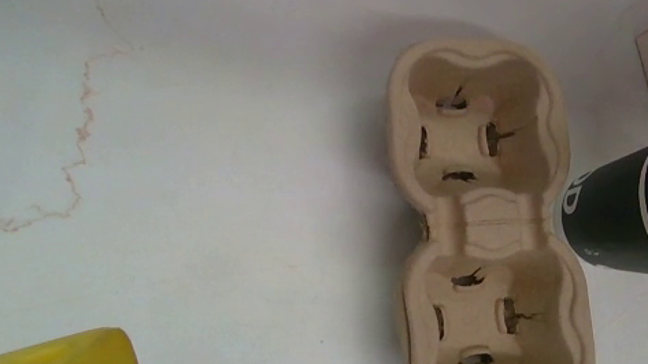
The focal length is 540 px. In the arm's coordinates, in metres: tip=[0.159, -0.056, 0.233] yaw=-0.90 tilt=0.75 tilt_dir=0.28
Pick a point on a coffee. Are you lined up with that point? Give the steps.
Coffee: at (620, 217)
Where the gripper would land if lowered vertically: (272, 306)
Error right in the picture ≈ 0.183 m
Error up in the picture ≈ 0.047 m
Picture right, in the arm's axes = (cos(yaw), sin(yaw)) = (cos(-0.90), sin(-0.90)) = (0.622, -0.783)
Picture up, in the arm's axes = (-sin(yaw), cos(yaw)) = (0.783, 0.622)
Move = error right * picture right + error up * picture up = 0.183 * (0.622, -0.783) + 0.047 * (0.783, 0.622) = (0.151, -0.114) m
New position = tip + move = (0.159, -0.056) + (0.151, -0.114) = (0.310, -0.170) m
Length of the move = sqrt(0.151^2 + (-0.114)^2) = 0.189 m
Lined up (within 0.02 m)? 0.189 >= 0.02, so no
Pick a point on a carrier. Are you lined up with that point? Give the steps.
Carrier: at (483, 237)
Where the gripper would land if lowered vertically: (272, 306)
Error right in the picture ≈ 0.103 m
Error up in the picture ≈ 0.035 m
Picture right, in the arm's axes = (cos(yaw), sin(yaw)) = (cos(-0.90), sin(-0.90)) = (0.622, -0.783)
Picture up, in the arm's axes = (-sin(yaw), cos(yaw)) = (0.783, 0.622)
Move = error right * picture right + error up * picture up = 0.103 * (0.622, -0.783) + 0.035 * (0.783, 0.622) = (0.091, -0.059) m
New position = tip + move = (0.159, -0.056) + (0.091, -0.059) = (0.250, -0.115) m
Length of the move = sqrt(0.091^2 + (-0.059)^2) = 0.108 m
Lined up (within 0.02 m)? 0.108 >= 0.02, so no
